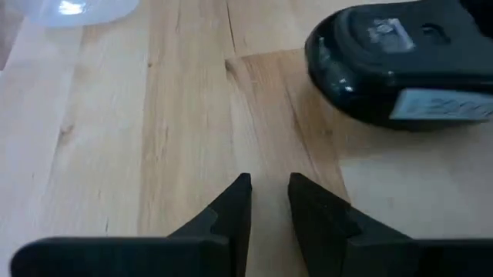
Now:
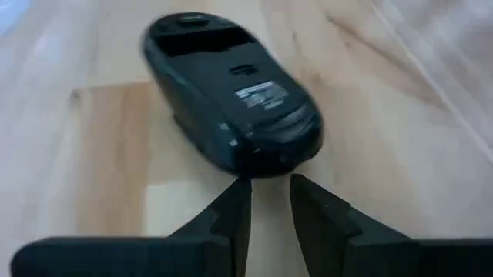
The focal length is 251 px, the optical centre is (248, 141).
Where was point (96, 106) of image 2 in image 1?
[253, 77]
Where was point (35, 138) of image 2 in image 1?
[207, 112]
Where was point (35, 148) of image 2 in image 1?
[209, 121]
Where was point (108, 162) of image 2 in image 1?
[287, 135]
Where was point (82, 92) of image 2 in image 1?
[234, 63]
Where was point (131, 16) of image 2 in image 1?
out of view
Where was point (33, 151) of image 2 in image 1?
[209, 125]
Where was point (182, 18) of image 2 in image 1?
out of view
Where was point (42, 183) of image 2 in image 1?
[230, 156]
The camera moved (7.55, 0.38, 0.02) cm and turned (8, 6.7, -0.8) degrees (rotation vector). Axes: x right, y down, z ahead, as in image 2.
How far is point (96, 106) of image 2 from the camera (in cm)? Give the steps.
In image 1: (253, 77)
Lens distortion: small
Corrected for the turn = (253, 77) rotated by (-8, -6.7, 0.8) degrees = (224, 113)
Shift in x = 224 - 96 = 128 px
Pixels from centre = 224 - 248 = -24 px
Depth = (focal length · move right - pixels from centre · move ahead) / shift = (251 · 7.55 - (-24) · 0.02) / 128 = (1895.05 - (-0.48)) / 128 = 1895.53 / 128 = 14.8 cm
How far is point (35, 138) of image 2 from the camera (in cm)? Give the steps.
In image 1: (207, 112)
Lens distortion: small
Corrected for the turn = (207, 112) rotated by (-8, -6.7, 0.8) degrees = (177, 146)
Shift in x = 177 - 35 = 142 px
Pixels from centre = 177 - 248 = -71 px
Depth = (focal length · move right - pixels from centre · move ahead) / shift = (251 · 7.55 - (-71) · 0.02) / 142 = (1895.05 - (-1.42)) / 142 = 1896.47 / 142 = 13.4 cm
